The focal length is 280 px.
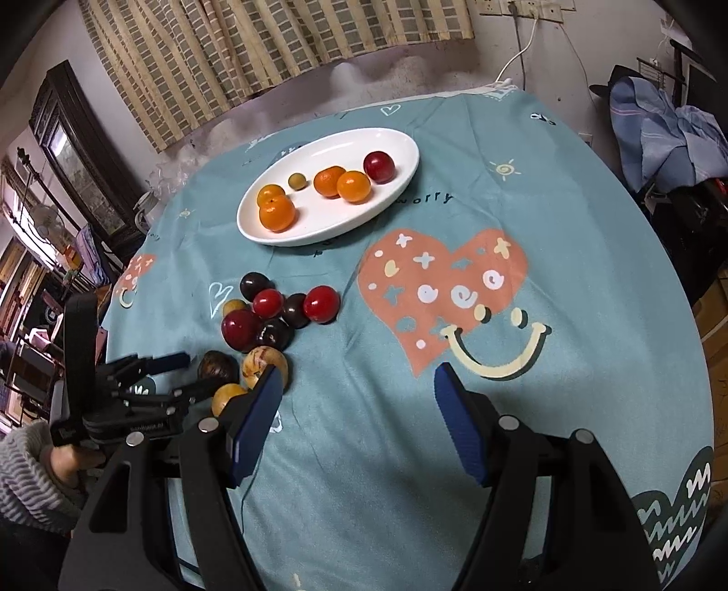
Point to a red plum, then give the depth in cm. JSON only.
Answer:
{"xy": [379, 167], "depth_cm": 30.4}

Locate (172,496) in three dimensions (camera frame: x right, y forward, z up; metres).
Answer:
(-0.186, 0.174, -0.197)

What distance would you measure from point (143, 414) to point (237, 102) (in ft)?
3.452

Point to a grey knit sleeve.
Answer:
(27, 477)

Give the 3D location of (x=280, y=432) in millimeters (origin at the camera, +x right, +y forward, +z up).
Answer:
(-64, 197, -107)

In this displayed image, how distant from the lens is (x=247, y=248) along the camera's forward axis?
1.131ft

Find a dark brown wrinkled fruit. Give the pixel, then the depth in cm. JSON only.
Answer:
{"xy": [218, 366], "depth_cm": 22.4}

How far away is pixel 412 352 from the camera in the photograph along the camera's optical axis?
0.199 metres

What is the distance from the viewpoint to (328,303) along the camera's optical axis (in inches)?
9.07

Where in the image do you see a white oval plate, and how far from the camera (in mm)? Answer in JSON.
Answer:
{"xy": [409, 150], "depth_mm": 313}

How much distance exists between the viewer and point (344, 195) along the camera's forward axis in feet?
0.999

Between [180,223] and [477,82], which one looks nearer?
[180,223]

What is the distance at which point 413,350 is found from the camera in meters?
0.200

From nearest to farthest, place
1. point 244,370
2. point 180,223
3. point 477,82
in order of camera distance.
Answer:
1. point 244,370
2. point 180,223
3. point 477,82

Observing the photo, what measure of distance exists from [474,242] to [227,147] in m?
1.298

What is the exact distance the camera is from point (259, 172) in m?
0.472

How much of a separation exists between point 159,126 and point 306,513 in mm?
1503

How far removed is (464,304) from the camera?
0.205 metres

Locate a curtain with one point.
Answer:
(273, 45)

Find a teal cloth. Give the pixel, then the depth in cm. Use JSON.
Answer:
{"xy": [568, 218], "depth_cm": 20.3}

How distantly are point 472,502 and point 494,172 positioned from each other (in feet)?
1.035

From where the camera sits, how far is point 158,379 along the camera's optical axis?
272 millimetres

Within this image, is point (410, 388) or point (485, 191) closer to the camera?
point (410, 388)
